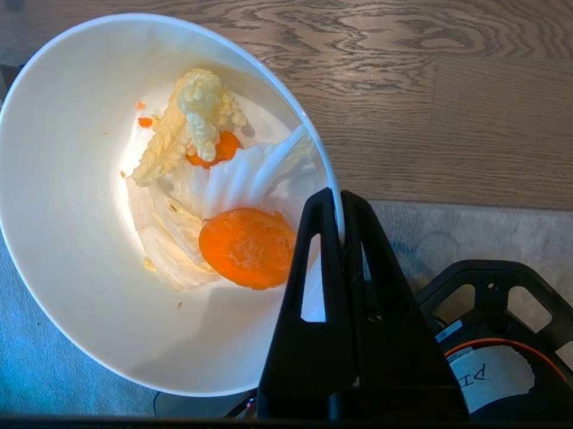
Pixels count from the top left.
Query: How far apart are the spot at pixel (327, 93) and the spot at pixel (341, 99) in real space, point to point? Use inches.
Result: My estimate is 1 inch.
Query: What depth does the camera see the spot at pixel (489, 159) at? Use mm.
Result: Roughly 689 millimetres.
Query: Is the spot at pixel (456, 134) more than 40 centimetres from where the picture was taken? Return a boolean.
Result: true
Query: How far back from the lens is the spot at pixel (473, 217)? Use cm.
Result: It's 72 centimetres away.
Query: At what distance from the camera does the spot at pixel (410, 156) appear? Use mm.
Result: 709 millimetres.
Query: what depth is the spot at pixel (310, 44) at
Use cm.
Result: It's about 69 centimetres away.
